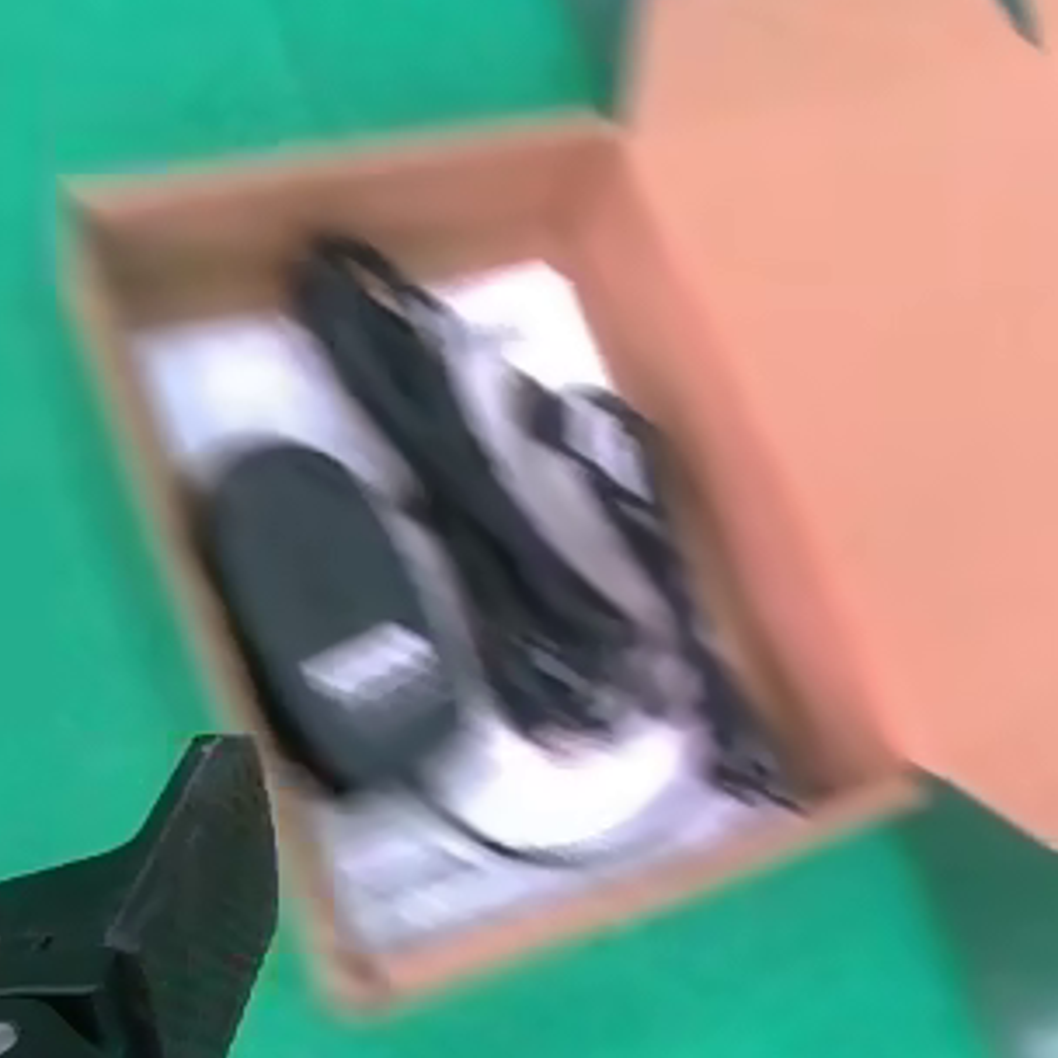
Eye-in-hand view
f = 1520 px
range to the mouse: 440 millimetres
the mouse estimated length: 107 millimetres
gripper opening for the mouse: 56 millimetres
